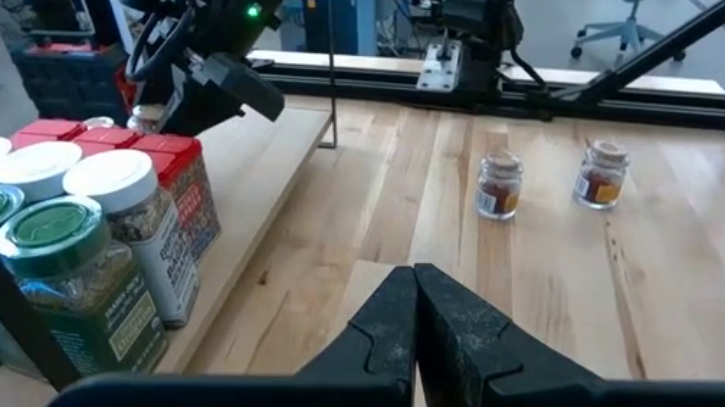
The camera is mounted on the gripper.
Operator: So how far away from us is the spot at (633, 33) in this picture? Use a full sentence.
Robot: The spot at (633, 33) has a depth from the camera of 2.854 m.
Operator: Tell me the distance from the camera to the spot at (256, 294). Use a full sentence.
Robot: Relative to the camera, the spot at (256, 294) sits at a depth of 0.380 m.
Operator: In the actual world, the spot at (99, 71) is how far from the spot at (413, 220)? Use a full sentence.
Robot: The spot at (413, 220) lies at a distance from the spot at (99, 71) of about 2.532 m.
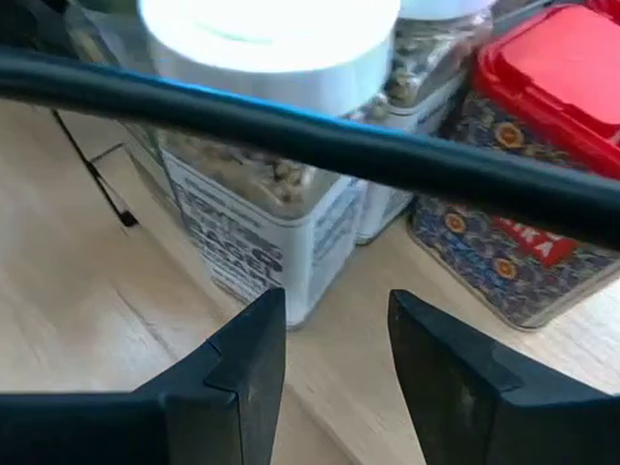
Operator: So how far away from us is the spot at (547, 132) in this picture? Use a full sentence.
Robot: The spot at (547, 132) has a depth from the camera of 0.103 m.
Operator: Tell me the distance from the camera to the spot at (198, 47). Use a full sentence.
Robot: Relative to the camera, the spot at (198, 47) sits at a depth of 0.068 m.
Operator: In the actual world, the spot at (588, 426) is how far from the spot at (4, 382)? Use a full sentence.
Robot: The spot at (4, 382) lies at a distance from the spot at (588, 426) of about 0.217 m.
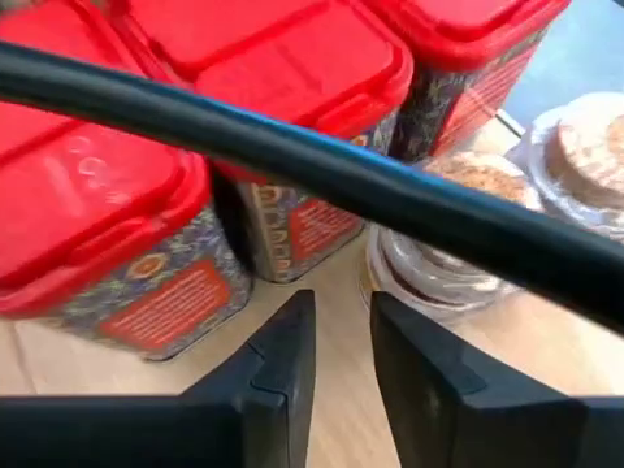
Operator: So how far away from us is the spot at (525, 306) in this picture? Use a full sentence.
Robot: The spot at (525, 306) has a depth from the camera of 0.150 m.
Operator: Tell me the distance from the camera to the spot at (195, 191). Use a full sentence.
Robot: Relative to the camera, the spot at (195, 191) sits at a depth of 0.075 m.
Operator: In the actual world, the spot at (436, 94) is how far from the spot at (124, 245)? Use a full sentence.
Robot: The spot at (124, 245) lies at a distance from the spot at (436, 94) of about 0.075 m.
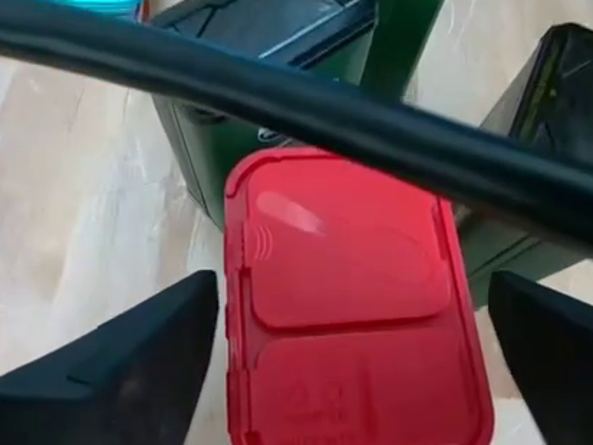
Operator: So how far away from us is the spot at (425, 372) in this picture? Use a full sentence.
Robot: The spot at (425, 372) has a depth from the camera of 0.083 m.
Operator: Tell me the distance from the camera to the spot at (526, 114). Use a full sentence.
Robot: Relative to the camera, the spot at (526, 114) sits at a depth of 0.106 m.
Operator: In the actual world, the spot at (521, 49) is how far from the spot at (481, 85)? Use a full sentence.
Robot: The spot at (481, 85) lies at a distance from the spot at (521, 49) of about 0.033 m.
